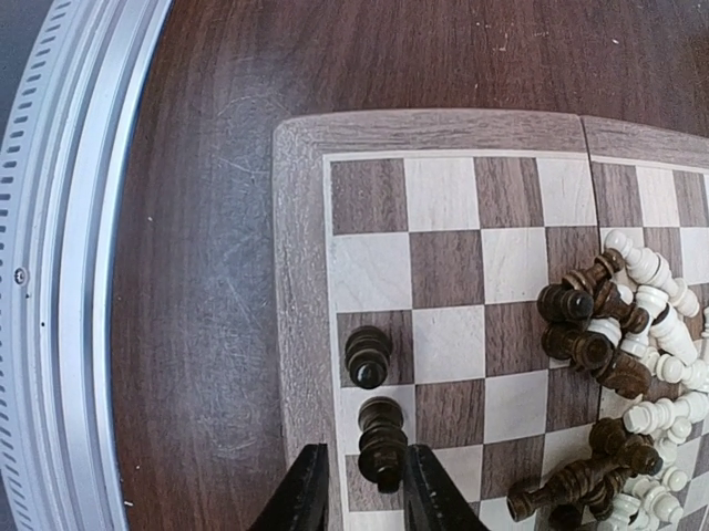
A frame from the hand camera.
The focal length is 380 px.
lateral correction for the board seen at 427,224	right
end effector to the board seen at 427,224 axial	7.9 centimetres
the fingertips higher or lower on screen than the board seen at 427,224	lower
